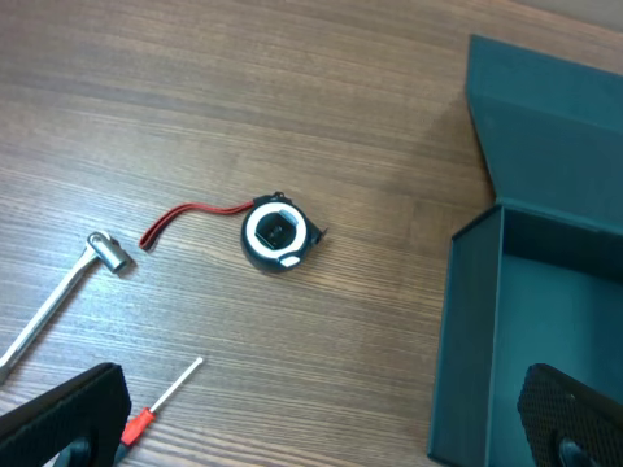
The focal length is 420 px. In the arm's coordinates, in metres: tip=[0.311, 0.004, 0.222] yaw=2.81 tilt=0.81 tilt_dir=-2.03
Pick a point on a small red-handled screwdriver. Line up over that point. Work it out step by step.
Small red-handled screwdriver: pixel (138, 423)
Spot straight below the gripper: (285, 383)
Error right in the image: about -0.100 m
Error up in the image: about -0.027 m
Image right, in the arm's axes = (cos(yaw), sin(yaw)) = (cos(2.81), sin(2.81)) = (-0.946, 0.326)
Image up, in the arm's axes = (-sin(yaw), cos(yaw)) = (-0.326, -0.946)
Move = error right * image right + error up * image up = -0.100 * (-0.946, 0.326) + (-0.027) * (-0.326, -0.946) = (0.103, -0.007) m
Target = tip + move = (0.311, 0.004) + (0.103, -0.007) = (0.414, -0.003) m
Length of the move = sqrt(0.103^2 + (-0.007)^2) = 0.103 m
Lined up already (within 0.02 m)? 0.103 >= 0.02, so no
